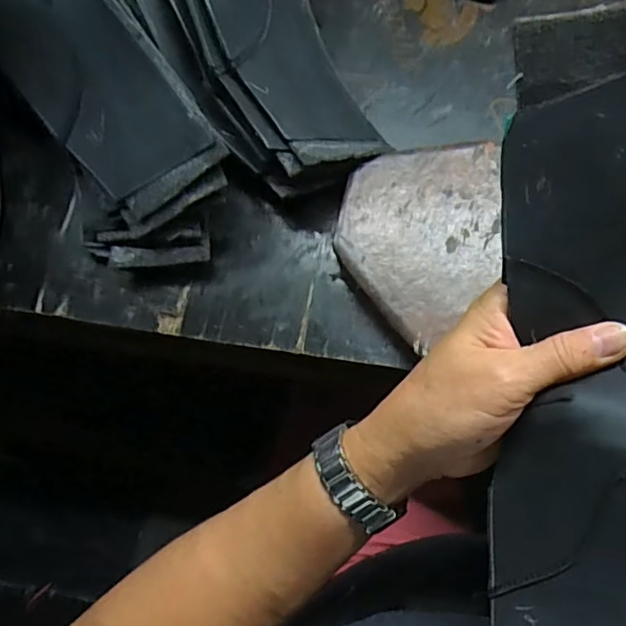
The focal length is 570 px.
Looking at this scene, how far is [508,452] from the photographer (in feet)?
0.788

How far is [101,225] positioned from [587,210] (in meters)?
0.311

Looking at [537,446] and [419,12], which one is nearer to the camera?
[537,446]

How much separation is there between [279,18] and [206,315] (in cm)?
20.2

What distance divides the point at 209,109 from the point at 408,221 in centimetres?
14.4

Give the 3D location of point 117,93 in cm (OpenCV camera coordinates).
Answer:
(-11.5, -13.3, 39.9)

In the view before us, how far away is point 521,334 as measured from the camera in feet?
0.814

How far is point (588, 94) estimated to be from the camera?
0.710 feet

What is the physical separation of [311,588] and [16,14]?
0.381m

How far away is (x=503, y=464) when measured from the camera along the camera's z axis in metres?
0.242

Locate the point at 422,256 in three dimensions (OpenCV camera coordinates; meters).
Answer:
(0.073, -0.035, 0.364)

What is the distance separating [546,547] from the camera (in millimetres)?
226

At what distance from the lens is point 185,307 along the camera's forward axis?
16.07 inches

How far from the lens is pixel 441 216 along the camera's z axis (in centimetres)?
37.0

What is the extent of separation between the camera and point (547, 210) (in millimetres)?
233

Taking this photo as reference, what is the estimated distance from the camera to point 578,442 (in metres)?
0.216

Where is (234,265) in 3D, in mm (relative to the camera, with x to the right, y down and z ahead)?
(-48, -30, 411)

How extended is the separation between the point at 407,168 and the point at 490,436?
0.692ft

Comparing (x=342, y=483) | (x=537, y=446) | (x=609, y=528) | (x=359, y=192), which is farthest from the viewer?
(x=359, y=192)

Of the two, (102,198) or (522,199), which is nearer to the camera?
(522,199)

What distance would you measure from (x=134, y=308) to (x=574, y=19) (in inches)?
12.44

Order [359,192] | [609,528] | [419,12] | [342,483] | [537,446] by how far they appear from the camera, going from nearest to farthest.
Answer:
[609,528]
[537,446]
[342,483]
[359,192]
[419,12]

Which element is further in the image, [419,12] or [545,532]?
[419,12]
